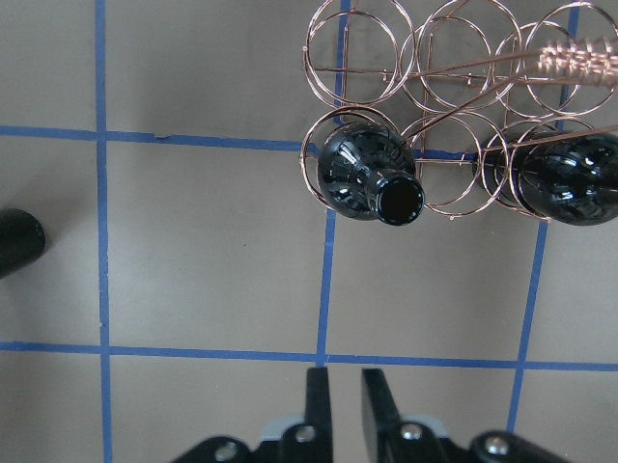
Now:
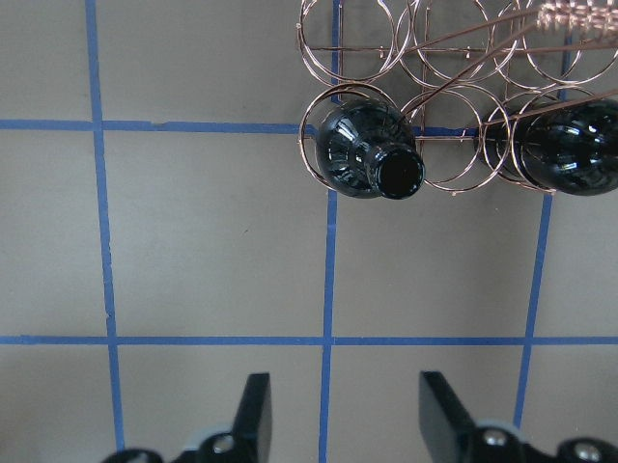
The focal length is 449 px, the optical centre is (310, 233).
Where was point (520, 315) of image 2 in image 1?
[514, 339]
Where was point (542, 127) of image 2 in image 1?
[540, 157]
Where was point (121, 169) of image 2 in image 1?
[122, 179]
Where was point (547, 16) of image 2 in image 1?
[548, 60]
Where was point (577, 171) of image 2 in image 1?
[573, 201]
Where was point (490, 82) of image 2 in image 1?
[490, 110]
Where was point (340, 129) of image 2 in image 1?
[342, 152]
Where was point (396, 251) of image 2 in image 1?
[392, 270]
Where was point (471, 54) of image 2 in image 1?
[472, 81]
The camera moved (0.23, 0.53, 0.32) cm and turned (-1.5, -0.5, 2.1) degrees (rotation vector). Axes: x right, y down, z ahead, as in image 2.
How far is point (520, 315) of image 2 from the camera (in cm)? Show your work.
Same point in image 1: (514, 339)
Lens distortion: small
Corrected for the turn = (514, 339) rotated by (1.5, 0.5, -2.1) degrees = (521, 319)
Parallax in y = 319 - 315 = 4 px, too small to triangulate
Depth ≈ 51.6 cm
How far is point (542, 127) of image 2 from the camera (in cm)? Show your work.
Same point in image 1: (540, 157)
Lens distortion: small
Corrected for the turn = (540, 157) rotated by (1.5, 0.5, -2.1) degrees = (543, 136)
Parallax in y = 136 - 127 = 9 px, too small to triangulate
Depth ≈ 32.5 cm
